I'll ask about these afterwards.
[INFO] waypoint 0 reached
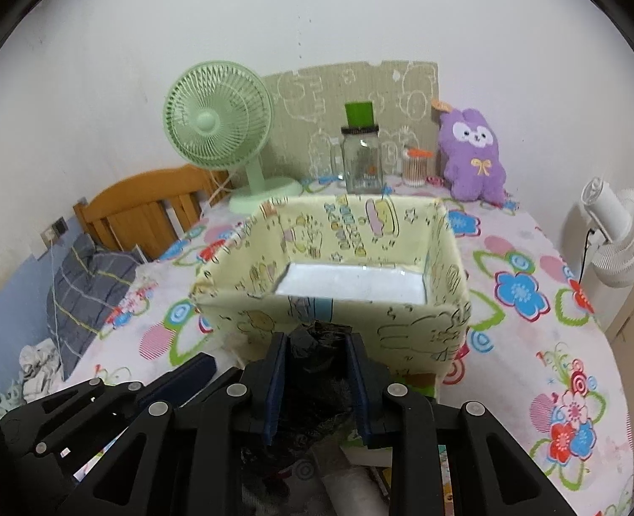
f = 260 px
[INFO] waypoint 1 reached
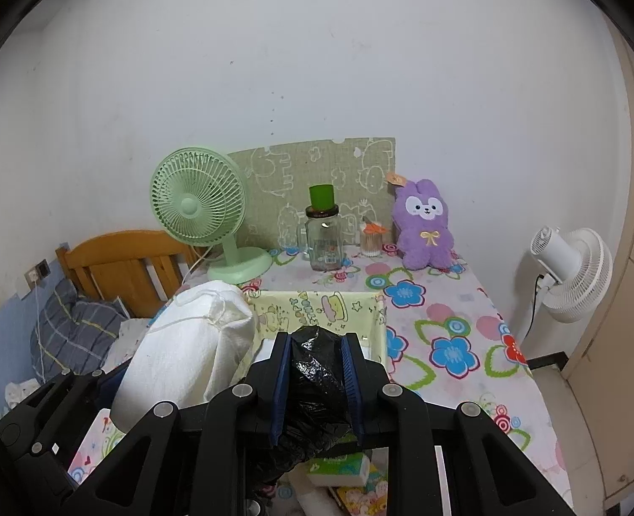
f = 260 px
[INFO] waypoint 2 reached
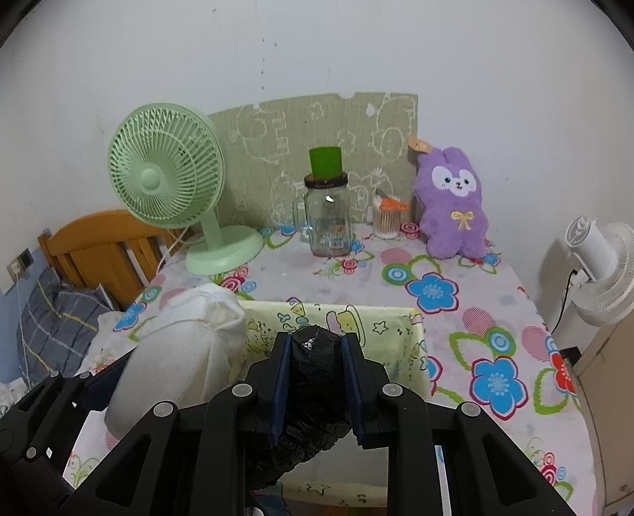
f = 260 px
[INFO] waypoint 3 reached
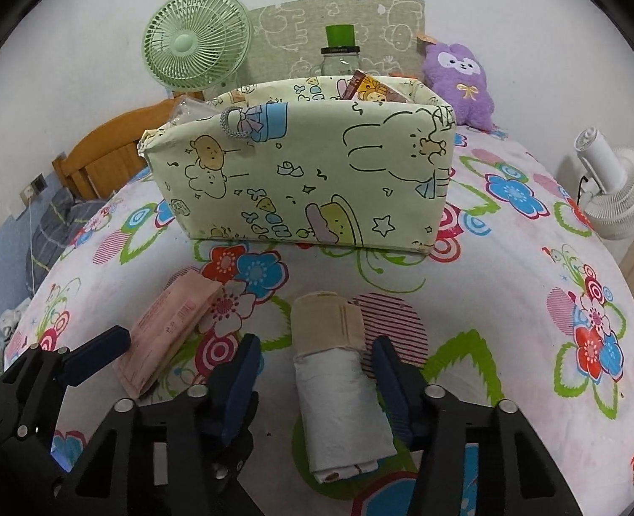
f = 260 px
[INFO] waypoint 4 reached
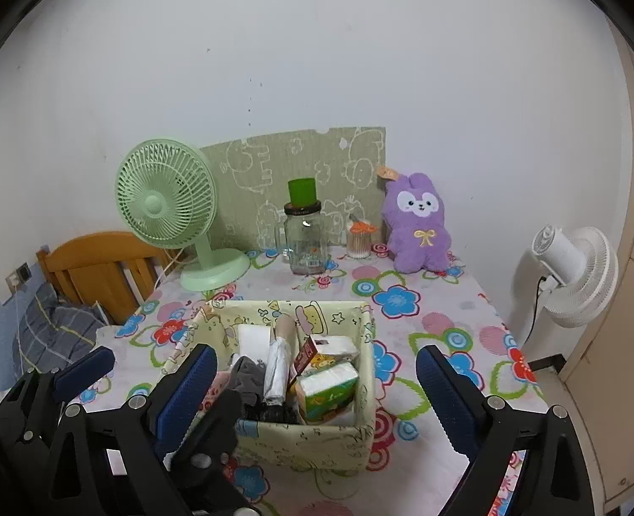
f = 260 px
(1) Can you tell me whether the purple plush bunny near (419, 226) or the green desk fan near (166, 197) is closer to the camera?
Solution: The green desk fan.
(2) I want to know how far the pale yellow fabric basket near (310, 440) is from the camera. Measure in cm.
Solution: About 14.8 centimeters.
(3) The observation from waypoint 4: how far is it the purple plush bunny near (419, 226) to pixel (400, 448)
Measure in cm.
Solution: About 39.5 centimeters.
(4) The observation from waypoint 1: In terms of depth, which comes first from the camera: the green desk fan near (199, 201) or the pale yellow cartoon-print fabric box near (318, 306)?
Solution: The pale yellow cartoon-print fabric box.
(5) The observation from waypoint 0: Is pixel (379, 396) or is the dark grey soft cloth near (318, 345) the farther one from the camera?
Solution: The dark grey soft cloth near (318, 345).
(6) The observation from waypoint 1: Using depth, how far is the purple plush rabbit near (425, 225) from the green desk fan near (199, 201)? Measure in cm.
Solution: About 47.1 centimeters.
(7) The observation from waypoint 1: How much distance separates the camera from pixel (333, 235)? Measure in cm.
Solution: About 55.2 centimeters.
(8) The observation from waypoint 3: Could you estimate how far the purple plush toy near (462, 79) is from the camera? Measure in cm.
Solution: About 34.4 centimeters.
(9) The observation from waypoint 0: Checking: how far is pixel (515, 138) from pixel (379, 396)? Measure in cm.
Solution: About 68.8 centimeters.
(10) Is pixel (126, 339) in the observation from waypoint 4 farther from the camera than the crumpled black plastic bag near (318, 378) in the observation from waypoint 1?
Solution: Yes.
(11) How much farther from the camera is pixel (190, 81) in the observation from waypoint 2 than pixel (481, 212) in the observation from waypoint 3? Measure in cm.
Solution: 22.9 centimeters.
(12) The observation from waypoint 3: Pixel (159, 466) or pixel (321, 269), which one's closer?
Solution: Pixel (159, 466).
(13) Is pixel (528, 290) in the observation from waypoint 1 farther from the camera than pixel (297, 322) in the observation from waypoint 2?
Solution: Yes.
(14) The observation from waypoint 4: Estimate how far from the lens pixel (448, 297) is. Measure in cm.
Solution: About 41.5 centimeters.
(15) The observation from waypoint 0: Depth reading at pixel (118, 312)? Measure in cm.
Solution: About 32.8 centimeters.
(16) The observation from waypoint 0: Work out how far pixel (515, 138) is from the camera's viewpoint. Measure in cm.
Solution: About 44.7 centimeters.
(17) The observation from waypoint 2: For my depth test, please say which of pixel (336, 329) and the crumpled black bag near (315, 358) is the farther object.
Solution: Pixel (336, 329).
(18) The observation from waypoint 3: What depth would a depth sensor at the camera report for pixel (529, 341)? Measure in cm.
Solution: About 10.8 centimeters.
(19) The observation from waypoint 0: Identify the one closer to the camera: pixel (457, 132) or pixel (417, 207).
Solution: Pixel (417, 207).
